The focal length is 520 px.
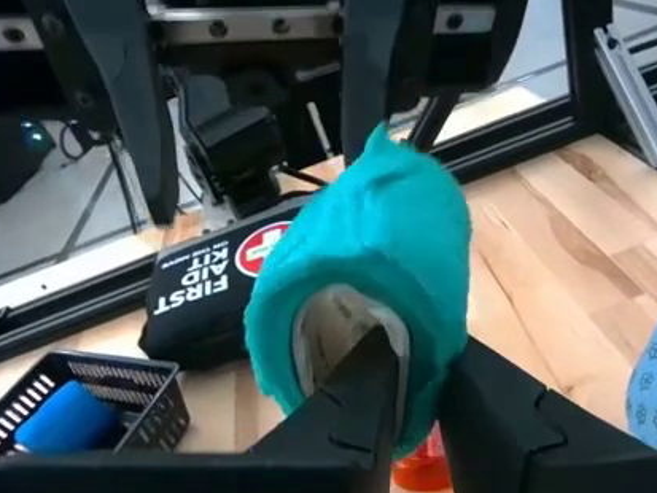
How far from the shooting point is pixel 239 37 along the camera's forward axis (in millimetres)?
170

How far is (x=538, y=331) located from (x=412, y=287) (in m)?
0.296

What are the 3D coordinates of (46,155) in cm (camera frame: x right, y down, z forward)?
(-228.3, -74.4, 437.0)

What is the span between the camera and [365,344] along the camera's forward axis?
0.092 m

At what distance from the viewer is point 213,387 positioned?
41.7 centimetres

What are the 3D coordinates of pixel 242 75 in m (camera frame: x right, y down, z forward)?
(-0.029, -0.059, 0.182)

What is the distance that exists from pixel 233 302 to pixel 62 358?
0.504 feet

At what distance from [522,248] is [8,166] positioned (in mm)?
4286

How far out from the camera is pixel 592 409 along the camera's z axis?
0.943ft

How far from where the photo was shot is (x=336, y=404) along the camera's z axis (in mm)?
69

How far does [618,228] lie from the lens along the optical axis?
396 mm

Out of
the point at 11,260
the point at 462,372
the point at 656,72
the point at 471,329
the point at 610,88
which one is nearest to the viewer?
the point at 462,372

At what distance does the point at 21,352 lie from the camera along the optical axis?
55.6 centimetres

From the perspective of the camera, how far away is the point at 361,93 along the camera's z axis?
0.132m

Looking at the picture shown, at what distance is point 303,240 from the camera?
0.097m

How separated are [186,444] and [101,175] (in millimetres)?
3618

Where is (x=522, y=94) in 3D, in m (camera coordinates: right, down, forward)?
(0.242, -0.189, 0.625)

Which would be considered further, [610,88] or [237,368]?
[610,88]

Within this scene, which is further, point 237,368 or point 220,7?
point 237,368

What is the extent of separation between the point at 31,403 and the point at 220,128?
0.273 m

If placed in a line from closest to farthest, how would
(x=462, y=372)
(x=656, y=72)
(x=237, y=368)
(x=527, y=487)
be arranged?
(x=527, y=487) → (x=462, y=372) → (x=237, y=368) → (x=656, y=72)

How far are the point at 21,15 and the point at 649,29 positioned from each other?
3310 millimetres
